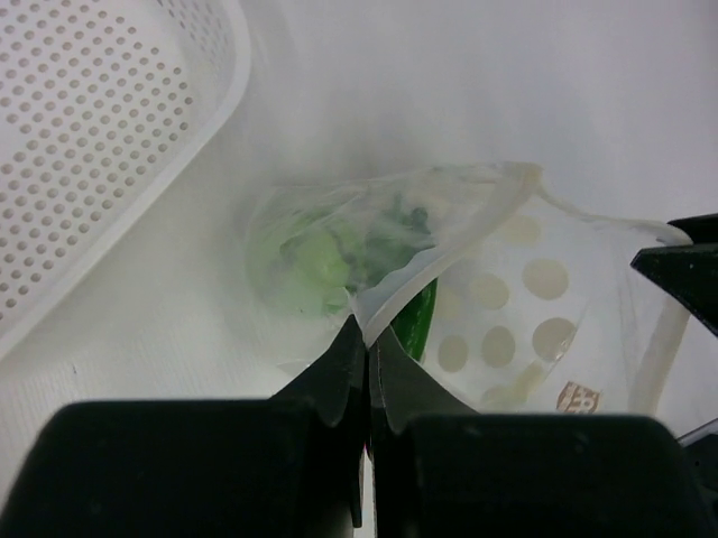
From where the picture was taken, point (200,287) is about 347 millimetres away.
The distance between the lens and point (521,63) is 429 millimetres.
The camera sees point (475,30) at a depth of 416 millimetres.
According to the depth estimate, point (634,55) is 468 millimetres from the camera.
